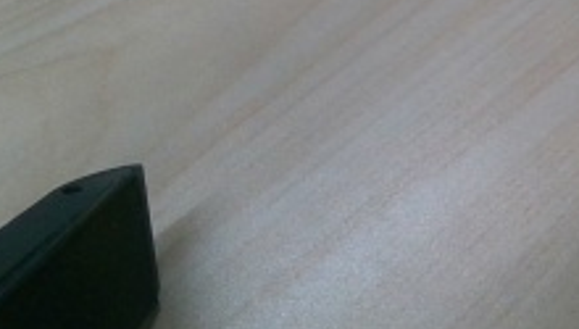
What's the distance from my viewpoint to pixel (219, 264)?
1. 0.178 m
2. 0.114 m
2
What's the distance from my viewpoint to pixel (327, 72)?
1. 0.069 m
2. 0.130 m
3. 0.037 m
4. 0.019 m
2
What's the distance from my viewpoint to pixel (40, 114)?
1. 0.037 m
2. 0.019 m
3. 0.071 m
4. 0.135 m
4
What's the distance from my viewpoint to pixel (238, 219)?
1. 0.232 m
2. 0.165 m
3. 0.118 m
3
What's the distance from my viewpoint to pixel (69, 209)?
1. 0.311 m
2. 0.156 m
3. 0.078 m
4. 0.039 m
3
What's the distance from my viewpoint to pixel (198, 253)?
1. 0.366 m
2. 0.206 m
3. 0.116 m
3
